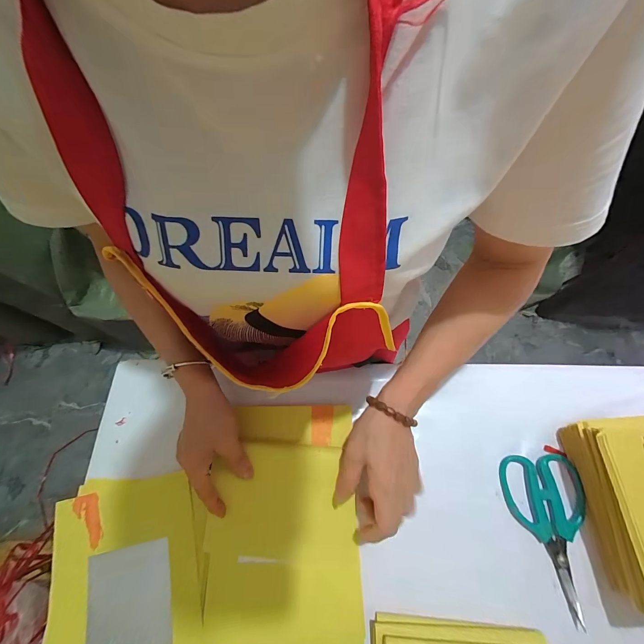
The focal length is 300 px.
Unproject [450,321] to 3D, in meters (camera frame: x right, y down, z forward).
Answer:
(0.122, 0.001, 0.296)

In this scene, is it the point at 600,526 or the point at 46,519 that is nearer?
the point at 600,526

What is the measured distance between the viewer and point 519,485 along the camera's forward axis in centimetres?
35.4

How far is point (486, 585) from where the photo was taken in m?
0.338

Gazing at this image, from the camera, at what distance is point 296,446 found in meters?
0.340

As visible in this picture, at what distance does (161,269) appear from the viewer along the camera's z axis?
0.175 meters

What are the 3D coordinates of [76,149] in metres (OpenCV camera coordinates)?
(-0.118, -0.082, 0.142)

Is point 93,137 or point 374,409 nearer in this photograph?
point 93,137

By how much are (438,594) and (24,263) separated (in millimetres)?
1315

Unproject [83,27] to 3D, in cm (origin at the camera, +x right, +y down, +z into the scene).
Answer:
(-9.2, -11.3, 11.6)

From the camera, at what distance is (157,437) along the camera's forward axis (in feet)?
1.231

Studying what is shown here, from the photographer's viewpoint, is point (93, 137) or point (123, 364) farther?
point (123, 364)

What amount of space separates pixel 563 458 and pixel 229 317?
0.406 meters

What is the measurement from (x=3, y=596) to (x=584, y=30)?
0.755m

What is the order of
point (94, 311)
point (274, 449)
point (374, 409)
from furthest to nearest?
point (94, 311)
point (274, 449)
point (374, 409)

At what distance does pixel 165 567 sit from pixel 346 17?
46.4 cm

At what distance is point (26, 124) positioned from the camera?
0.152 m

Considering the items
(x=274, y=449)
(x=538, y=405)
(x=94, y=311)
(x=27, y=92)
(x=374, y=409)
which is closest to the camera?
(x=27, y=92)

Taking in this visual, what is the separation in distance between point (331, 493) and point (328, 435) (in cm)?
6.1

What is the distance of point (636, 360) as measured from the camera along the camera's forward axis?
132.8 centimetres

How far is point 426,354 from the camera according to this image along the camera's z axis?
0.302 m

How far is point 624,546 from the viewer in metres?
0.291

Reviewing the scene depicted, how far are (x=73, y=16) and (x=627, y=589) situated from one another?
0.563 m
